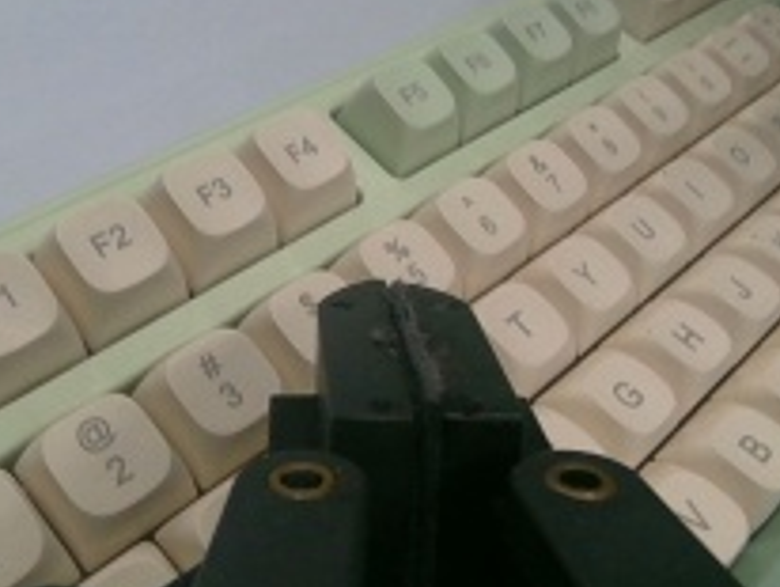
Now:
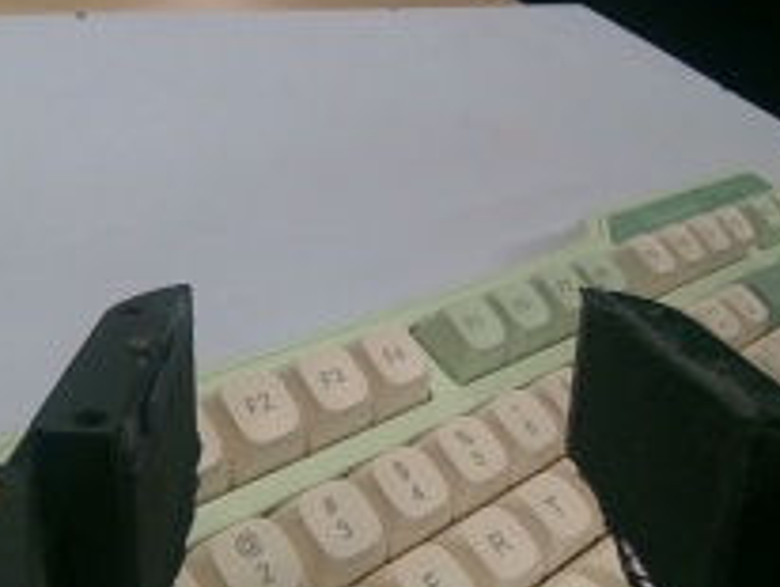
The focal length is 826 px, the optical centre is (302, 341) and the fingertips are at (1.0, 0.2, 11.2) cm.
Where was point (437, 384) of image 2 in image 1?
[367, 181]
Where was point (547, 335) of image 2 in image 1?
[513, 100]
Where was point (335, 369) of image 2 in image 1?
[218, 180]
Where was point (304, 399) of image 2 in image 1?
[175, 227]
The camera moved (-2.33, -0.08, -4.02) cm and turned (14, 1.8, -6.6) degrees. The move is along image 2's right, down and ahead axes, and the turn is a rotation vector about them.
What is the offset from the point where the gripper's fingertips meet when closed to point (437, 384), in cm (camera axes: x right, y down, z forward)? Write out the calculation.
In image 1: (367, 181)
Lens distortion: small
Corrected for the turn = (367, 181) rotated by (-14, -1.8, 6.6) degrees = (346, 391)
Shift in x = 346 - 437 = -91 px
Pixels from centre = 346 - 302 = 44 px
Depth = (focal length · move right - pixels from centre · move ahead) / shift = (826 · (-2.33) - 44 · (-4.02)) / (-91) = (-1924.58 - (-176.88)) / (-91) = -1747.7 / (-91) = 19.2 cm
Right of the camera = (x - centre x) · depth / focal length = (437 - 302) · 19.2 / 826 = 3.1 cm
Down from the camera = (y - centre y) · depth / focal length = (384 - 341) · 19.2 / 826 = 1.0 cm
Offset = (right, down, depth) - fingertips = (3.1, 1.0, 19.2) - (1.0, 0.2, 11.2) = (2.1, 0.8, 8.0) cm
Between the fingers? no
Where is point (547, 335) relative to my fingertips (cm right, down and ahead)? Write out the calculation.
In image 1: (513, 100)
Lens distortion: small
Corrected for the turn = (513, 100) rotated by (-14, -1.8, 6.6) degrees = (492, 332)
Shift in x = 492 - 547 = -55 px
Pixels from centre = 492 - 302 = 190 px
Depth = (focal length · move right - pixels from centre · move ahead) / shift = (826 · (-2.33) - 190 · (-4.02)) / (-55) = (-1924.58 - (-763.8)) / (-55) = -1160.78 / (-55) = 21.1 cm
Right of the camera = (x - centre x) · depth / focal length = (547 - 302) · 21.1 / 826 = 6.3 cm
Down from the camera = (y - centre y) · depth / focal length = (335 - 341) · 21.1 / 826 = -0.2 cm
Offset = (right, down, depth) - fingertips = (6.3, -0.2, 21.1) - (1.0, 0.2, 11.2) = (5.3, -0.4, 9.9) cm
Between the fingers? no
